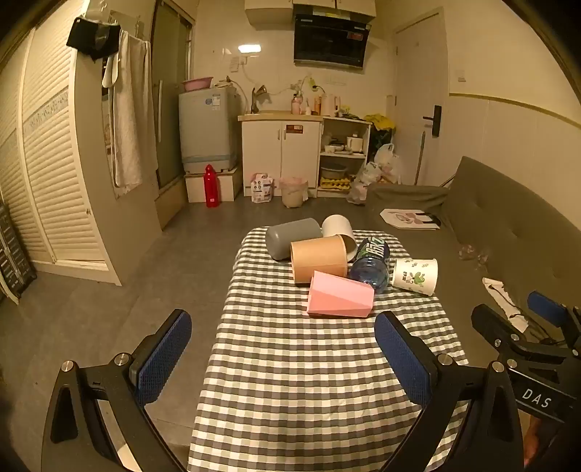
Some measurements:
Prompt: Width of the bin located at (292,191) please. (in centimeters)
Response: 22.6

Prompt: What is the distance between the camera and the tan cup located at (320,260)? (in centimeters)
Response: 35.8

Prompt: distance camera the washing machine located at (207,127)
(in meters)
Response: 1.645

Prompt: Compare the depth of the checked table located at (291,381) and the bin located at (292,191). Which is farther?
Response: bin

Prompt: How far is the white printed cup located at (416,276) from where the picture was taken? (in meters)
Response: 0.346

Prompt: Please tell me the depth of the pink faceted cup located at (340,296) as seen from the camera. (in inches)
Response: 12.1

